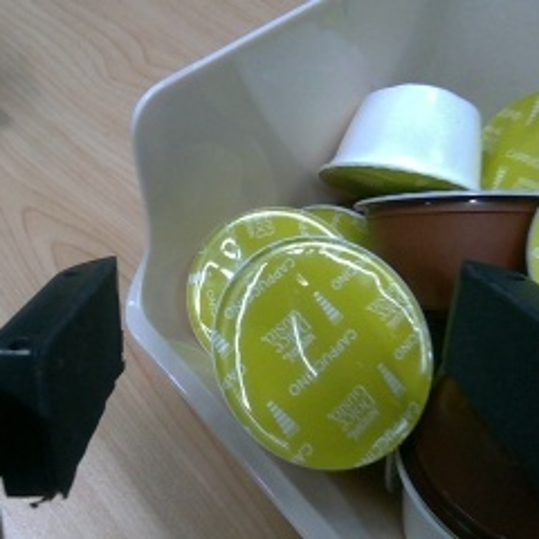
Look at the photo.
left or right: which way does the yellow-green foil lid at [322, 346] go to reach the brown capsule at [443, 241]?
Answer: Right
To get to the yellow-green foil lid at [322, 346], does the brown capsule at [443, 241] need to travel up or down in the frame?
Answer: Down
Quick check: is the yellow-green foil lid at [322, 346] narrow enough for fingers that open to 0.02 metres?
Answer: No
